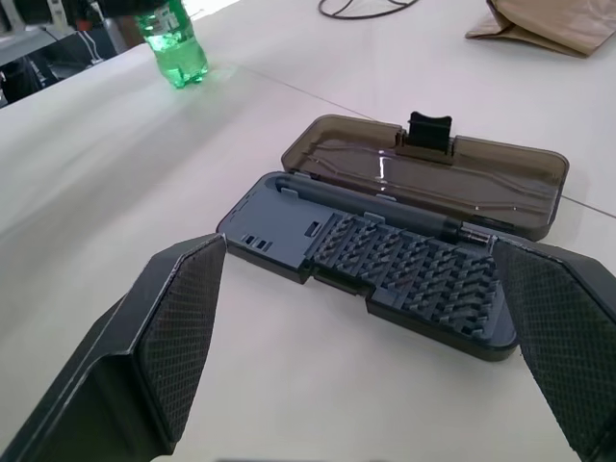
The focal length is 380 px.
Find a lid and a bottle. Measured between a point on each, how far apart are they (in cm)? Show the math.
Lid: at (501, 187), depth: about 27.0 cm
Bottle: at (166, 28), depth: about 44.6 cm
Gap in the image plane: about 37.0 cm
Depth gap = 44.6 - 27.0 = 17.6 cm
Total distance = sqrt(gap in the image plane^2 + depth gap^2) = sqrt(37.0^2 + 17.6^2) = 41.0 cm
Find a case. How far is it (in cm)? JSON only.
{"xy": [388, 212], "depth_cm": 25.4}
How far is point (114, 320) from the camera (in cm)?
6.3
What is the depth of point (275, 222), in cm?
27.7
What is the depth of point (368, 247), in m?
0.245
